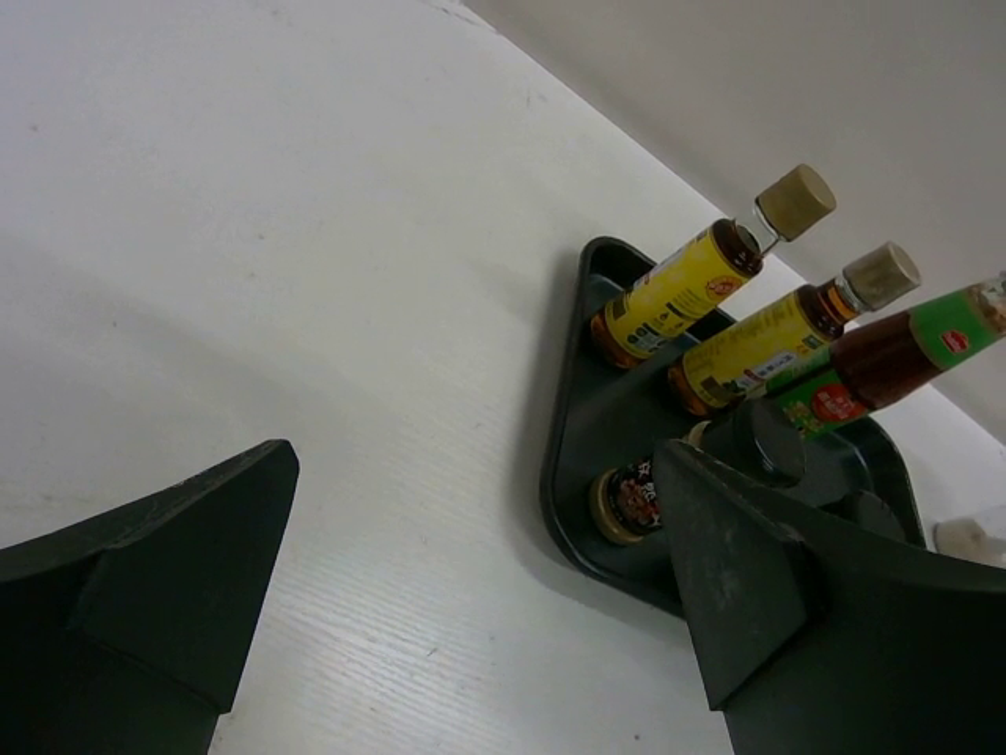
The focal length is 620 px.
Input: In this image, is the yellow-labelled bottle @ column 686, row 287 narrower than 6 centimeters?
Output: yes
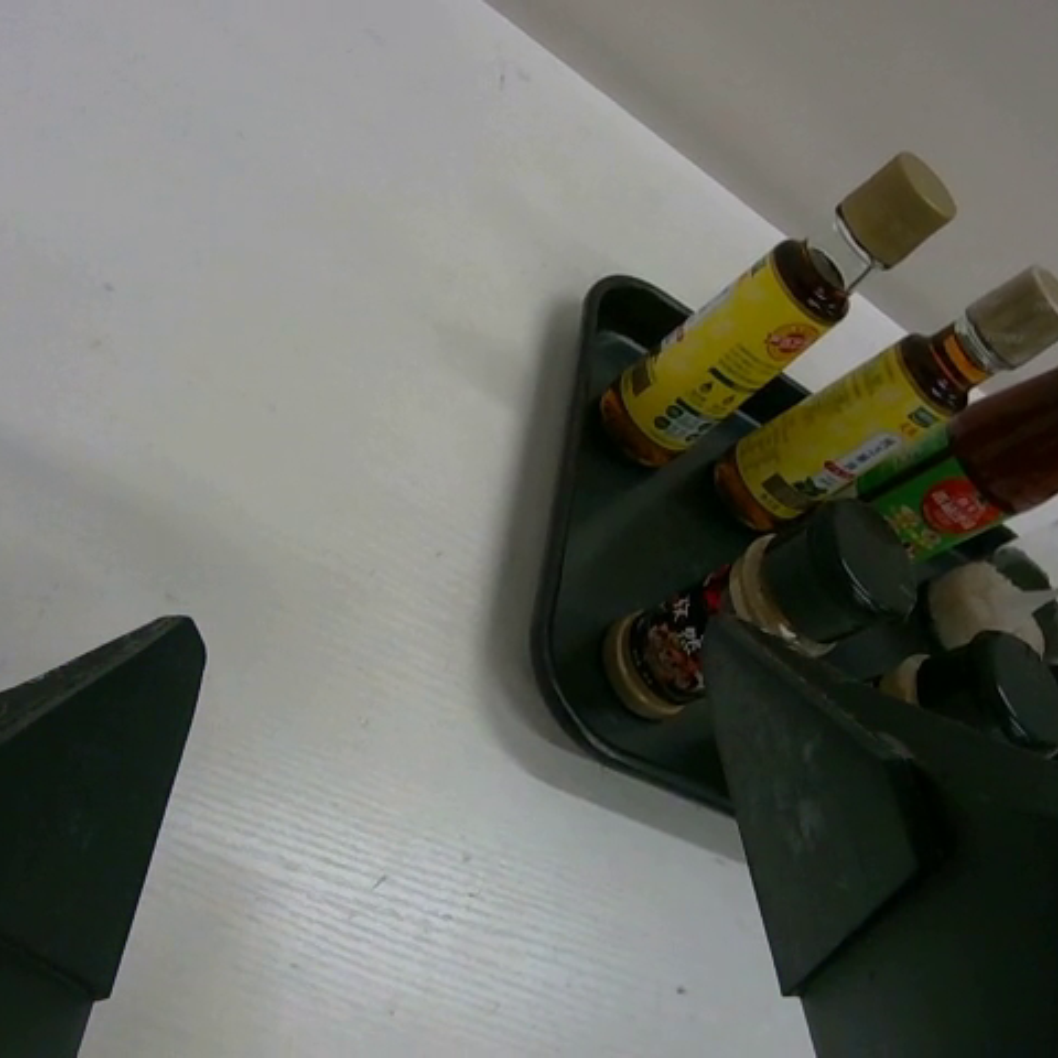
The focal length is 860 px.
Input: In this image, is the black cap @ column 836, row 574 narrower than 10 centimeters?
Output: yes
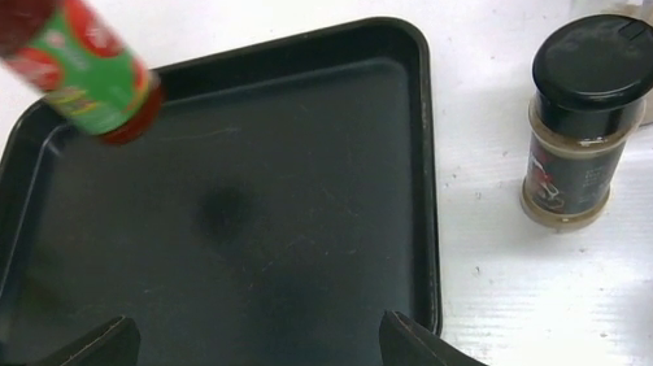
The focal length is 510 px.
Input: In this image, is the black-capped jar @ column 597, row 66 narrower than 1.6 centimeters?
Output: no
